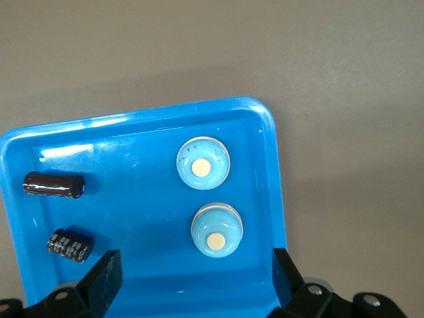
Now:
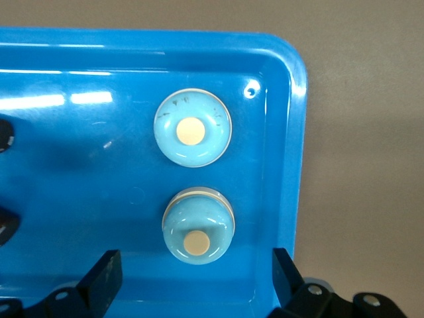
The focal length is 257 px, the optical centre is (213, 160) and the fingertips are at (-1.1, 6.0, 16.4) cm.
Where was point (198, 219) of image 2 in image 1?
[215, 225]
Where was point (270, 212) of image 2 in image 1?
[266, 213]
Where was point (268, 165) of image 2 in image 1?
[259, 181]
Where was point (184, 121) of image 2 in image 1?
[196, 162]
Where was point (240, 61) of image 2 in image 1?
[228, 115]
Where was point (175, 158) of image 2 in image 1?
[194, 185]
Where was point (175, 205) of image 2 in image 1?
[199, 217]
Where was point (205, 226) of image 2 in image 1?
[221, 229]
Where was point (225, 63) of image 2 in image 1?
[218, 117]
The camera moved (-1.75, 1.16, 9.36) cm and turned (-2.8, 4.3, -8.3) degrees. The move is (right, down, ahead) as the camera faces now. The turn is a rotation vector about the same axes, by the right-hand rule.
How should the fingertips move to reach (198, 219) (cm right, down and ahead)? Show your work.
Same point in image 1: (215, 225)
Lens distortion: small, but there's too little parallax to triangulate reliably
Estimated depth ≈ 19.8 cm
Right of the camera = (x − centre x) × depth ÷ focal length = (198 − 213) × 19.8 ÷ 257 = -1.2 cm
Down from the camera = (y − centre y) × depth ÷ focal length = (219 − 160) × 19.8 ÷ 257 = 4.5 cm
From the fingertips = (right, down, depth) − fingertips = (-1.2, 4.5, 19.8) − (-1.1, 6.0, 16.4) = (-0.1, -1.5, 3.4) cm
Would the fingertips close on that exact spot? no
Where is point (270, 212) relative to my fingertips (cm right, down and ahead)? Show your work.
Same point in image 1: (266, 213)
Lens distortion: small
Without the rotation = (266, 213) rotated by (2.8, -4.3, 8.3) degrees = (239, 205)
Parallax in x = 239 − 270 = -31 px
Pixels from centre = 239 − 213 = 26 px
Depth = (focal length × move right − pixels from centre × move ahead) ÷ parallax = (257 × (-1.75) − 26 × 9.36) ÷ (-31) = (-449.75 − 243.36) ÷ (-31) = -693.11 ÷ (-31) = 22.4 cm
Right of the camera = (x − centre x) × depth ÷ focal length = (270 − 213) × 22.4 ÷ 257 = 5.0 cm
Down from the camera = (y − centre y) × depth ÷ focal length = (212 − 160) × 22.4 ÷ 257 = 4.5 cm
From the fingertips = (right, down, depth) − fingertips = (5.0, 4.5, 22.4) − (-1.1, 6.0, 16.4) = (6.1, -1.5, 6.0) cm
Would the fingertips close on that exact spot? no
